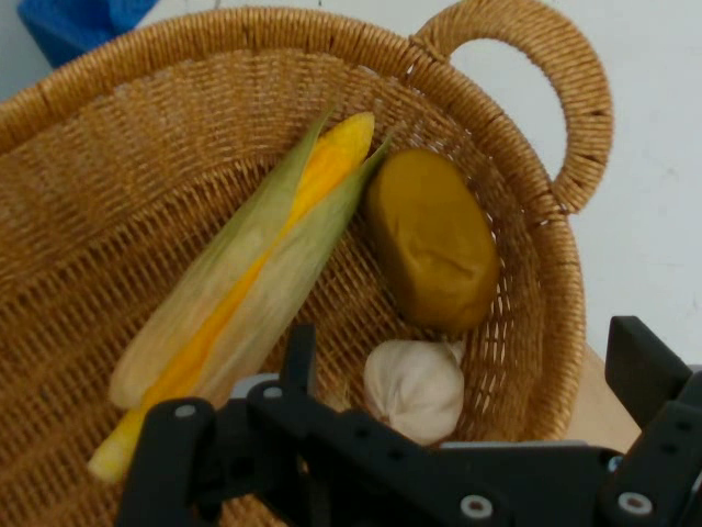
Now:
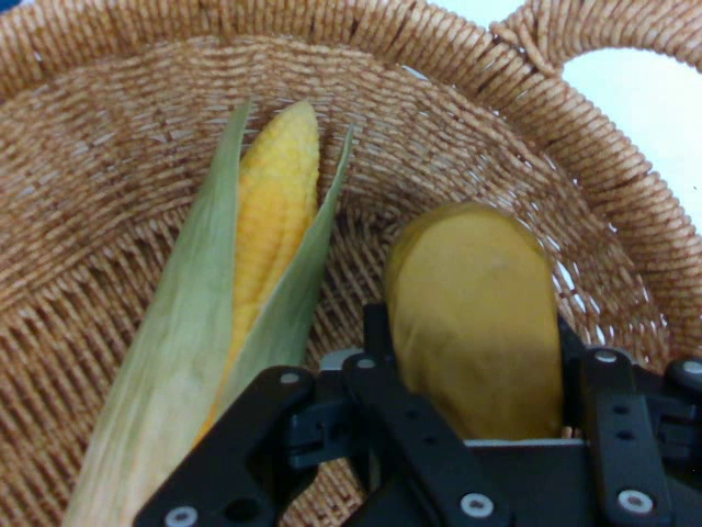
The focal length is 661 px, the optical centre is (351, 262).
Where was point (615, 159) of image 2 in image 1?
[482, 108]
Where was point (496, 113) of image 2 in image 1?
[418, 92]
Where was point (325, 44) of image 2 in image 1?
[315, 53]
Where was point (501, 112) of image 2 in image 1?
[421, 90]
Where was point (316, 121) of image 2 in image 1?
[310, 106]
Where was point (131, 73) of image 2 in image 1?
[199, 71]
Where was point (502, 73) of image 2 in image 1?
[417, 62]
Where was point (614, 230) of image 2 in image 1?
[491, 158]
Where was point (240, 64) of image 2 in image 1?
[264, 68]
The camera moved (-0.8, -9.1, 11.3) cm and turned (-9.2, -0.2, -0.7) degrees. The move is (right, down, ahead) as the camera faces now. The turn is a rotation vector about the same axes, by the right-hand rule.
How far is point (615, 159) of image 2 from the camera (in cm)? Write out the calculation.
Same point in image 1: (482, 108)
Lens distortion: small
Corrected for the turn = (482, 108) rotated by (9.2, 0.2, 0.7) degrees = (494, -8)
Shift in y = -8 - 159 = -167 px
Pixels from centre = -8 - 262 = -270 px
Depth = (focal length * move down - pixels from centre * move ahead) / shift = (661 * (-9.1) - (-270) * 11.3) / (-167) = (-6015.1 - (-3051)) / (-167) = -2964.1 / (-167) = 17.7 cm
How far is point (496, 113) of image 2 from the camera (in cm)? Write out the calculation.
Same point in image 1: (418, 92)
Lens distortion: small
Corrected for the turn = (418, 92) rotated by (9.2, 0.2, 0.7) degrees = (427, -26)
Shift in y = -26 - 113 = -139 px
Pixels from centre = -26 - 262 = -288 px
Depth = (focal length * move down - pixels from centre * move ahead) / shift = (661 * (-9.1) - (-288) * 11.3) / (-139) = (-6015.1 - (-3254.4)) / (-139) = -2760.7 / (-139) = 19.9 cm
